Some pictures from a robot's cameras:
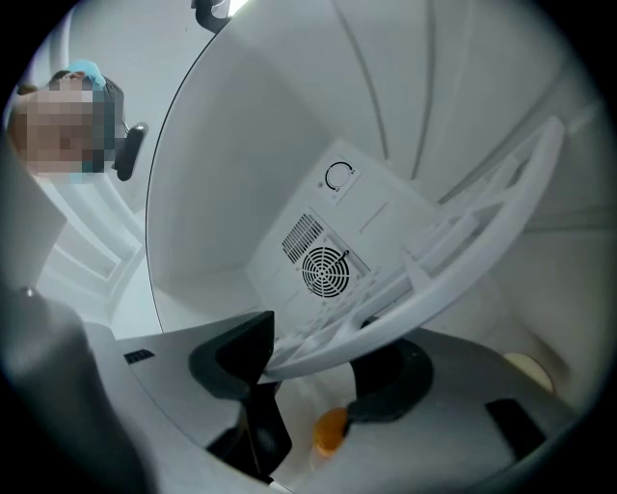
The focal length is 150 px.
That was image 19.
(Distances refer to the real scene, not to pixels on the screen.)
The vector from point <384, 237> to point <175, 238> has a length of 27.8 centimeters.
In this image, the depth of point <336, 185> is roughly 20.5 centimeters.
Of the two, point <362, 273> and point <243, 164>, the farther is point <362, 273>.
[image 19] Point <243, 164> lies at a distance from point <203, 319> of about 24.9 centimeters.
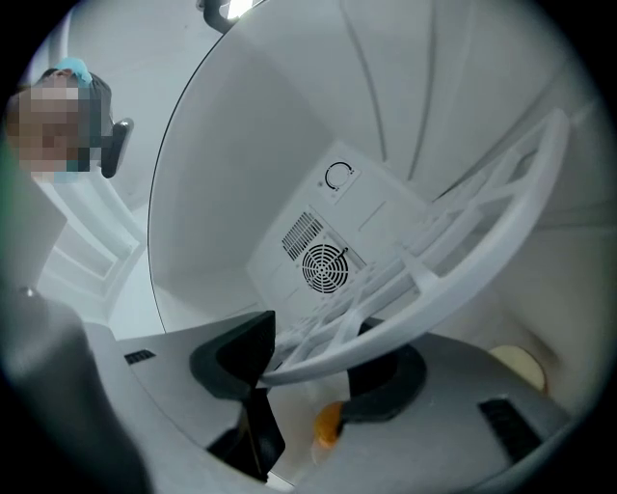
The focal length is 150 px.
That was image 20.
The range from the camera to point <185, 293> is 20.2 centimeters.
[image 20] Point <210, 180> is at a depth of 14.0 centimeters.
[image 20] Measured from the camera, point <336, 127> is 16.4 centimeters away.
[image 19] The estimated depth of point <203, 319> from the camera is 19.7 centimeters.
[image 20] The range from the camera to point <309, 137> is 17.9 centimeters.
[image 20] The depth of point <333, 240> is 21.8 centimeters.
